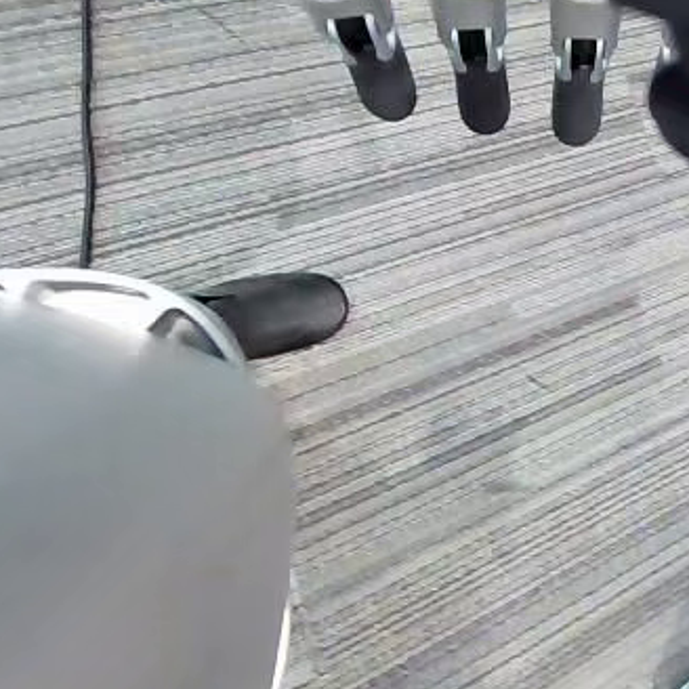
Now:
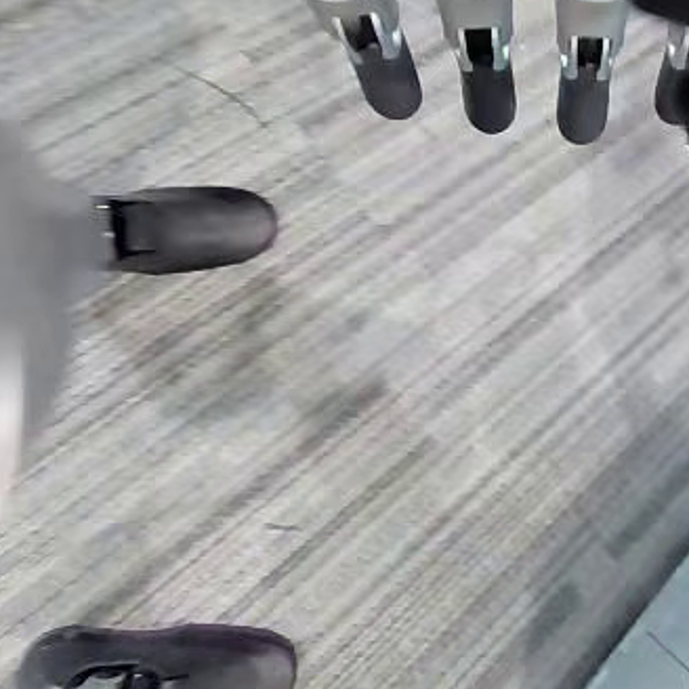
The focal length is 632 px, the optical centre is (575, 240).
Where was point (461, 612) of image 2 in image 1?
[649, 518]
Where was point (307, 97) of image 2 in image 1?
[640, 60]
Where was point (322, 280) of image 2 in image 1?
[616, 199]
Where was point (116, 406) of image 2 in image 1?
[458, 241]
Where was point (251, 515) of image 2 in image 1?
[521, 364]
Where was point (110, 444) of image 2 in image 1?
[446, 268]
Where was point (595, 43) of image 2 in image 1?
on the gripper
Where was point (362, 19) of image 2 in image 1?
on the gripper
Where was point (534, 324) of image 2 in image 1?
out of view
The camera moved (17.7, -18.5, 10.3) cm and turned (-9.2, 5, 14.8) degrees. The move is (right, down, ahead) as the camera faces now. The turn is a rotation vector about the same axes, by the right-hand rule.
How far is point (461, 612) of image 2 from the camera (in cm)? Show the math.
Same point in image 1: (649, 518)
Lens distortion: small
Without the rotation = (649, 518) rotated by (9.2, -5, -14.8) degrees = (643, 384)
Parallax in y = 384 - 612 = -228 px
Pixels from centre = 384 - 240 = 144 px
Depth = (focal length × move down - pixels from centre × move ahead) / parallax = (632 × (-18.5) - 144 × 10.3) / (-228) = (-11692 - 1483.2) / (-228) = -13175.2 / (-228) = 57.8 cm
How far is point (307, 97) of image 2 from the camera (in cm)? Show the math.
Same point in image 1: (640, 60)
Lens distortion: small
Without the rotation = (640, 60) rotated by (9.2, -5, -14.8) degrees = (523, -59)
Parallax in x = 523 - 307 = 216 px
Pixels from centre = 523 - 575 = -52 px
Depth = (focal length × move right - pixels from centre × move ahead) / parallax = (632 × 17.7 - (-52) × 10.3) / 216 = (11186.4 - (-535.6)) / 216 = 11722 / 216 = 54.3 cm
